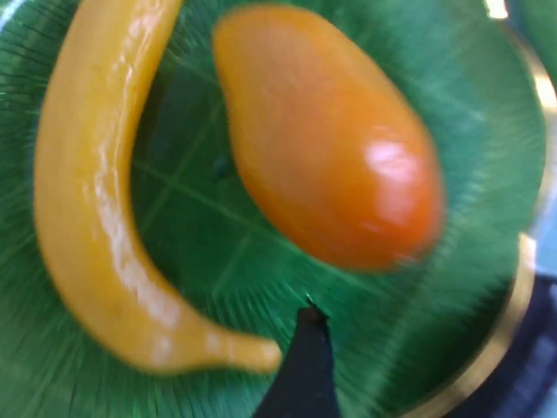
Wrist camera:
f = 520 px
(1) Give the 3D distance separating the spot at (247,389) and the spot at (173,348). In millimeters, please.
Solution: 32 mm
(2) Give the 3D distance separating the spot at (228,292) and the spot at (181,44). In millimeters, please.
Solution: 94 mm
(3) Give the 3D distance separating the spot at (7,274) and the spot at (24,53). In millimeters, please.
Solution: 82 mm
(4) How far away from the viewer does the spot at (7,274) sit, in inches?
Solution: 7.3 in
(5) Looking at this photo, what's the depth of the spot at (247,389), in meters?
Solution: 0.181 m
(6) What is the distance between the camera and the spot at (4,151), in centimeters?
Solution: 19.2 cm
